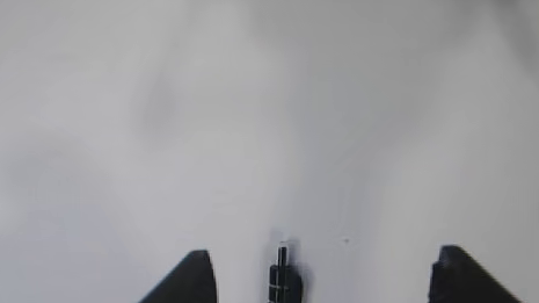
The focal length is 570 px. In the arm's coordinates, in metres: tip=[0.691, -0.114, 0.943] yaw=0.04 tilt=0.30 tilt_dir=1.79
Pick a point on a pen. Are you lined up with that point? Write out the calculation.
Pen: at (285, 282)
Going straight down, the gripper lands at: (330, 157)
Gap right in the image ≈ -0.020 m
Gap up in the image ≈ -0.056 m
Image right, in the arm's axes = (cos(yaw), sin(yaw)) = (cos(0.04), sin(0.04)) = (0.999, 0.040)
Image up, in the arm's axes = (-sin(yaw), cos(yaw)) = (-0.040, 0.999)
Move = gap right × image right + gap up × image up = -0.020 × (0.999, 0.040) + (-0.056) × (-0.040, 0.999) = (-0.018, -0.057) m
Goal = tip + move = (0.691, -0.114) + (-0.018, -0.057) = (0.673, -0.171) m
Distance to move = √((-0.018)² + (-0.057)²) = 0.060 m
Lined up (within 0.02 m)? 0.060 ≥ 0.02, so no
